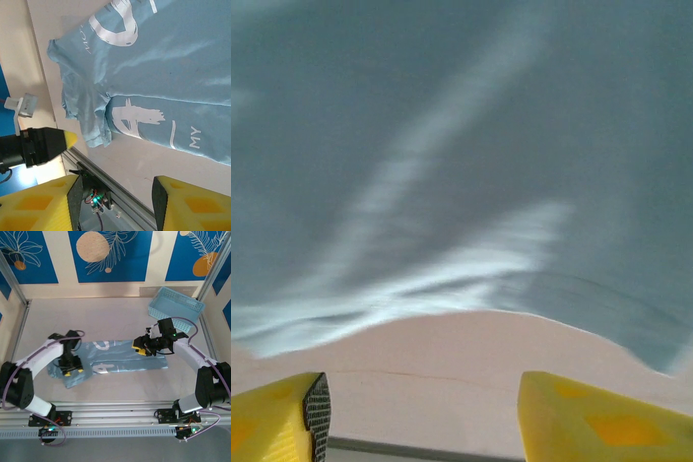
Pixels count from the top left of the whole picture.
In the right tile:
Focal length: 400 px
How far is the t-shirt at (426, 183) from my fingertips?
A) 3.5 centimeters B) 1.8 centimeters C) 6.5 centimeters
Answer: C)
